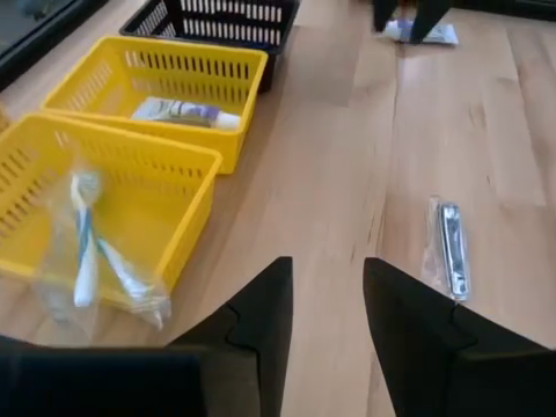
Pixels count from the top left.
the bagged toothbrush at (85, 242) horizontal side vs hand:
Left
the bagged toothbrush at (85, 242) depth along approach from fingertips:
8.2 cm
